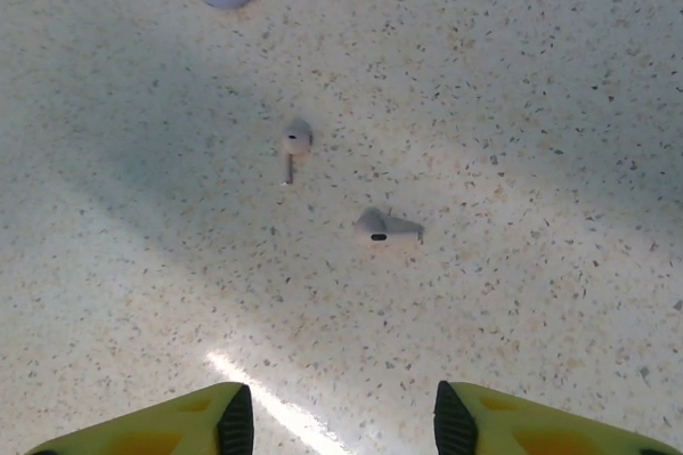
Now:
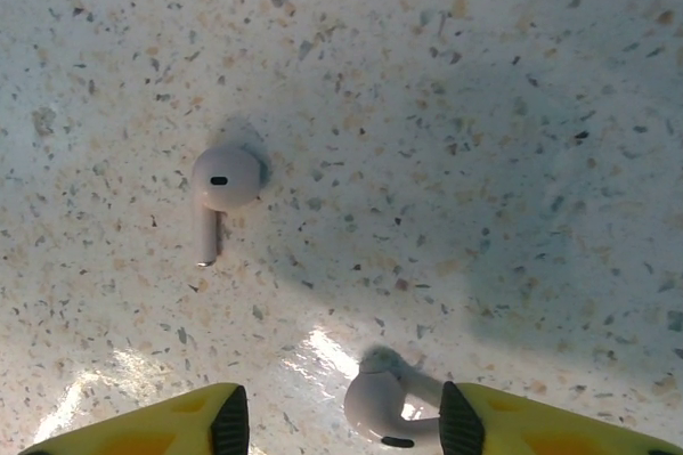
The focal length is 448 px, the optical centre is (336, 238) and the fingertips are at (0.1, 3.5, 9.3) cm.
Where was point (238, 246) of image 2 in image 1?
[301, 176]
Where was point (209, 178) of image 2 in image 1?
[288, 135]
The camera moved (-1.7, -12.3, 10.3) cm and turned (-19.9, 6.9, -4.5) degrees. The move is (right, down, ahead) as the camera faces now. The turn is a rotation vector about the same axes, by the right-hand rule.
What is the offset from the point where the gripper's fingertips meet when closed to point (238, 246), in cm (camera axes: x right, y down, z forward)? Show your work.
Match in image 1: (301, 176)
Lens distortion: small
Corrected for the turn = (301, 176) rotated by (19.9, -6.9, 4.5) degrees = (250, -6)
Shift in y = -6 − 246 = -252 px
Pixels from centre = -6 − 238 = -244 px
Depth = (focal length × move down − pixels from centre × move ahead) / shift = (448 × (-12.3) − (-244) × 10.3) / (-252) = (-5510.4 − (-2513.2)) / (-252) = -2997.2 / (-252) = 11.9 cm
Right of the camera = (x − centre x) × depth / focal length = (238 − 336) × 11.9 / 448 = -2.6 cm
Down from the camera = (y − centre y) × depth / focal length = (246 − 238) × 11.9 / 448 = 0.2 cm
Offset = (right, down, depth) − fingertips = (-2.6, 0.2, 11.9) − (0.1, 3.5, 9.3) = (-2.7, -3.3, 2.6) cm
Is that point where the fingertips would close? no
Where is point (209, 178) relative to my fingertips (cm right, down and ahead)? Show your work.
Match in image 1: (288, 135)
Lens distortion: small
Corrected for the turn = (288, 135) rotated by (19.9, -6.9, 4.5) degrees = (236, -63)
Shift in y = -63 − 178 = -241 px
Pixels from centre = -63 − 238 = -301 px
Depth = (focal length × move down − pixels from centre × move ahead) / shift = (448 × (-12.3) − (-301) × 10.3) / (-241) = (-5510.4 − (-3100.3)) / (-241) = -2410.1 / (-241) = 10.0 cm
Right of the camera = (x − centre x) × depth / focal length = (209 − 336) × 10.0 / 448 = -2.8 cm
Down from the camera = (y − centre y) × depth / focal length = (178 − 238) × 10.0 / 448 = -1.3 cm
Offset = (right, down, depth) − fingertips = (-2.8, -1.3, 10.0) − (0.1, 3.5, 9.3) = (-2.9, -4.8, 0.7) cm
Is that point where the fingertips would close? no
